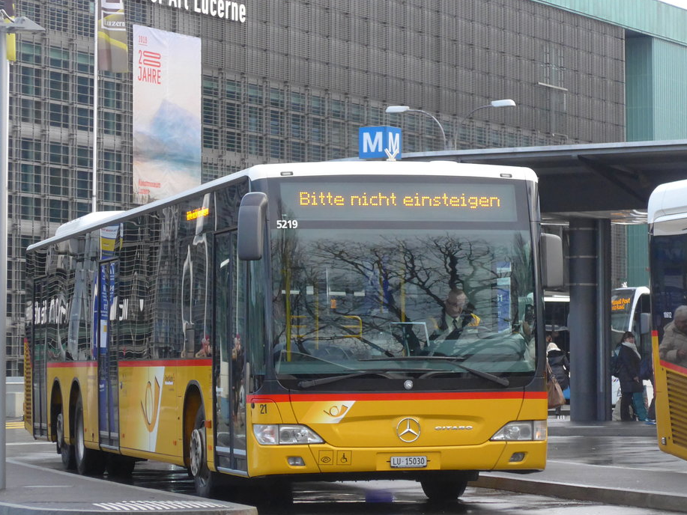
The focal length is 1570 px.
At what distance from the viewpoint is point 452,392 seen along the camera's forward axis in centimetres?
1331

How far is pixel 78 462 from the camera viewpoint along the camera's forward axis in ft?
64.9

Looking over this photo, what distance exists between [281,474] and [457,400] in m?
1.61

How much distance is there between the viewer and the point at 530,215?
13.8 meters

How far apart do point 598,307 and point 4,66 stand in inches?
715

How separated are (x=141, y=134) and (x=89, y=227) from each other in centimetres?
4243

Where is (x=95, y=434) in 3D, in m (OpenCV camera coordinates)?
(-2.97, 2.12, 18.78)

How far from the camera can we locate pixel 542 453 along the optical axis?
13.7 m

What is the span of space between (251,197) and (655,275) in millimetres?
5888

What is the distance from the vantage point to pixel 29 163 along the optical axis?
256 feet

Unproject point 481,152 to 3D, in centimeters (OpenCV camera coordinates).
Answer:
(227, -173, 2599)

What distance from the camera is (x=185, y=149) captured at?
61931 millimetres

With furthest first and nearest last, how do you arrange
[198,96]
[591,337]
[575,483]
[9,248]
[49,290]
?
1. [9,248]
2. [198,96]
3. [591,337]
4. [49,290]
5. [575,483]

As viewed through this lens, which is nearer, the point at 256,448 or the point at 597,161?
the point at 256,448

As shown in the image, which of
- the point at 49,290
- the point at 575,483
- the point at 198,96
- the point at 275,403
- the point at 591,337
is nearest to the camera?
the point at 275,403

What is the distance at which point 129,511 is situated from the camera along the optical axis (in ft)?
41.9

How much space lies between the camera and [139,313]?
666 inches

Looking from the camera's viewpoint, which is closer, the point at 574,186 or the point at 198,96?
the point at 574,186

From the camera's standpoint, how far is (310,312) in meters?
13.1

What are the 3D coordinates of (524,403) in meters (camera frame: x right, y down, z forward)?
(1.56, 1.25, 13.52)

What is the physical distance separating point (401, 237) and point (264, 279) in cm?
124

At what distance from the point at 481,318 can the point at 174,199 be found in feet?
13.1

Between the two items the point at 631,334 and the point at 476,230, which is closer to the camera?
the point at 476,230
